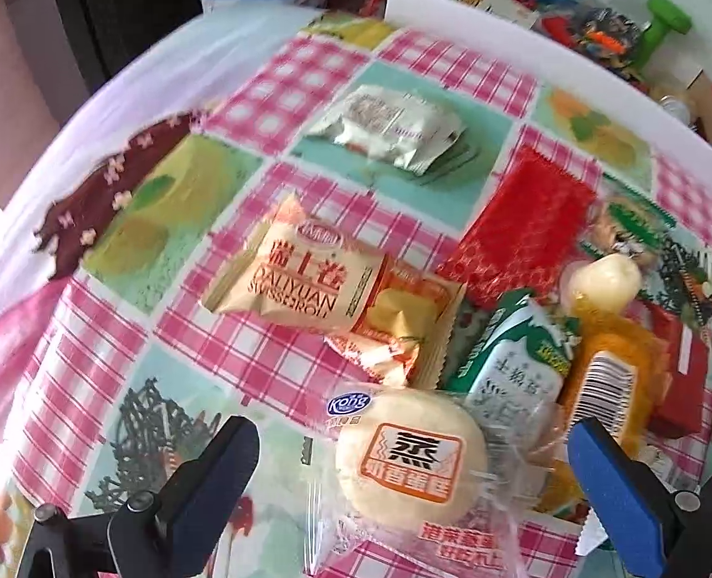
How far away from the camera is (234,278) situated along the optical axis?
0.497 feet

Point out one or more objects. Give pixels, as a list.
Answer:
- clear wrapper (411, 467)

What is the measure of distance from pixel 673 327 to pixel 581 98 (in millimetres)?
235

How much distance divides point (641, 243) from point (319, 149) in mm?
210

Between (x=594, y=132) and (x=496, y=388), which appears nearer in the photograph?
(x=496, y=388)

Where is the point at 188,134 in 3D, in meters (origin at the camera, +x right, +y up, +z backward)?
(-0.117, 0.105, -0.229)

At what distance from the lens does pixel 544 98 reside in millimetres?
259

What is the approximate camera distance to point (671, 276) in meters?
0.208

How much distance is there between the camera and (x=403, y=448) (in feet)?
0.372

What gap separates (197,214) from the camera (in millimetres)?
205

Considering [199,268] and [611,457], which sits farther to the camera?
[199,268]

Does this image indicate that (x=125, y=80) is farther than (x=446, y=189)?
Yes

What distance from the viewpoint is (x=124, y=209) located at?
20.5 centimetres

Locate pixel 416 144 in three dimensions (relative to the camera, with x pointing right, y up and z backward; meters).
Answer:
(0.032, 0.082, -0.206)

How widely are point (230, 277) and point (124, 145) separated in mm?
168

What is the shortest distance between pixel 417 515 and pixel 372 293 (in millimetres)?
83

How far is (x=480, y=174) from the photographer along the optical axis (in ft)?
0.742

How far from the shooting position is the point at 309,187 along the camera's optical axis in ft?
0.702
